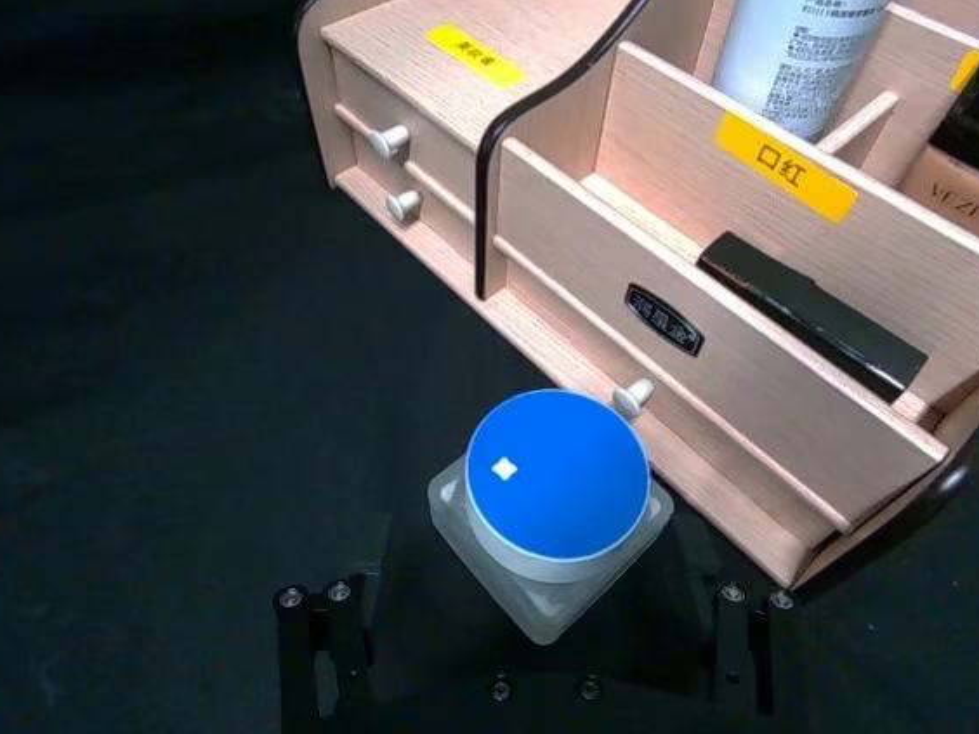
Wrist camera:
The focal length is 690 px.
**Question:** What's the minimum gripper opening that fits around the blue lid in cm?
**Answer:** 5.2

